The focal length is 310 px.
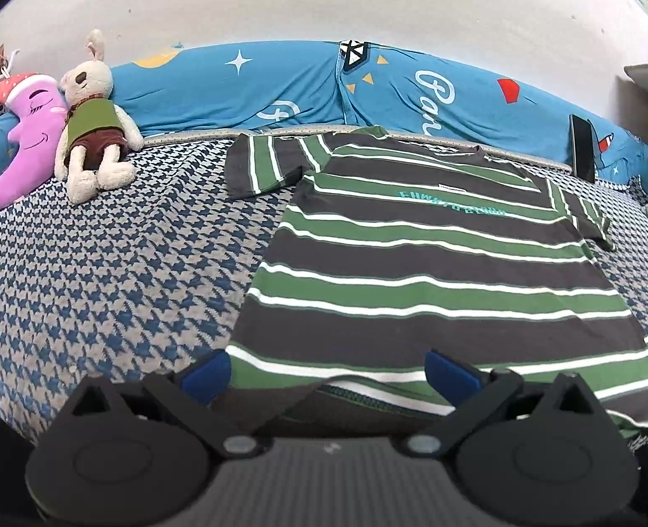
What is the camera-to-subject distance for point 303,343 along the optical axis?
195mm

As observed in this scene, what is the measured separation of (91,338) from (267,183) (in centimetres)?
25.7

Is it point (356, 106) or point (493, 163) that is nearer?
point (493, 163)

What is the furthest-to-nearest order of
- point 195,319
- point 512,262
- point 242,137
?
point 242,137 > point 512,262 > point 195,319

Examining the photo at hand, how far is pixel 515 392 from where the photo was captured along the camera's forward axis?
0.070 meters

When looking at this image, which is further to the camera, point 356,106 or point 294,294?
point 356,106

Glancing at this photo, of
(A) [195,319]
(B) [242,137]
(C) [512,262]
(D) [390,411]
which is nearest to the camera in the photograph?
(D) [390,411]

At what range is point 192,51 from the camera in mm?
460

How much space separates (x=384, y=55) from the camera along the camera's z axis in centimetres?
47.8

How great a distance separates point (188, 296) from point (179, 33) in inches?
24.76

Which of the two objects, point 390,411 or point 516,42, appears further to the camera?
point 516,42

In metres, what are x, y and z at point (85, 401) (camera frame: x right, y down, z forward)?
(-0.074, 0.041, 0.068)

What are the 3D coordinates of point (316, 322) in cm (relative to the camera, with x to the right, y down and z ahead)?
(-0.5, 4.0, 20.8)

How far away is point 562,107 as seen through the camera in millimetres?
505

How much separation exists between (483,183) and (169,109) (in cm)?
55.5

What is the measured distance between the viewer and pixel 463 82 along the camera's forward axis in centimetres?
49.4

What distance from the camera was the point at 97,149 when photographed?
376mm

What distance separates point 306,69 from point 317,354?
49.8 centimetres

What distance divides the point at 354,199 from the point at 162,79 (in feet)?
1.522

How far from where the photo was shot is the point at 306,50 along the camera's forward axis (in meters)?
0.470

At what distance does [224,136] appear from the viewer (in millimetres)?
492

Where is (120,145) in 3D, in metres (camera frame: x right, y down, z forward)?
(-0.324, -0.192, 0.395)

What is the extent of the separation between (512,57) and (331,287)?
0.723 metres
